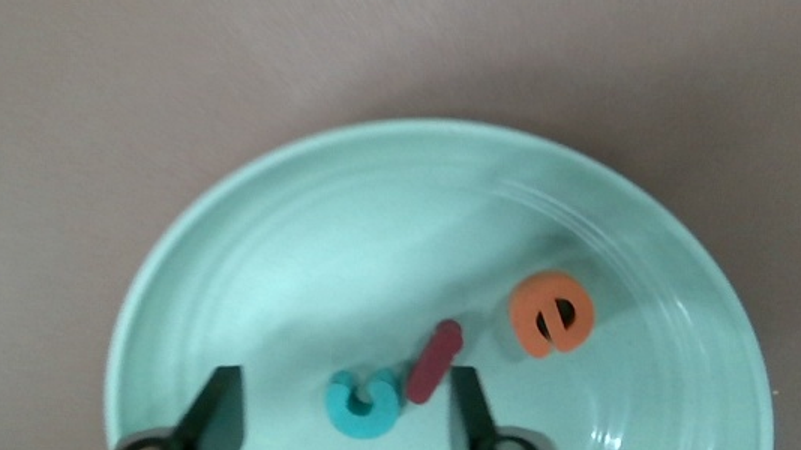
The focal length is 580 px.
Along the gripper frame's vertical axis, how far is the green plate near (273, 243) from where the gripper points?
Answer:
3.9 cm up
Report the distance the green plate lies ahead of the fingertips along the gripper's heading.
Answer:
2.2 cm
In which direction and by how much should the end effector translate sideways to align with the green plate?
Answer:
2.4 cm to the left
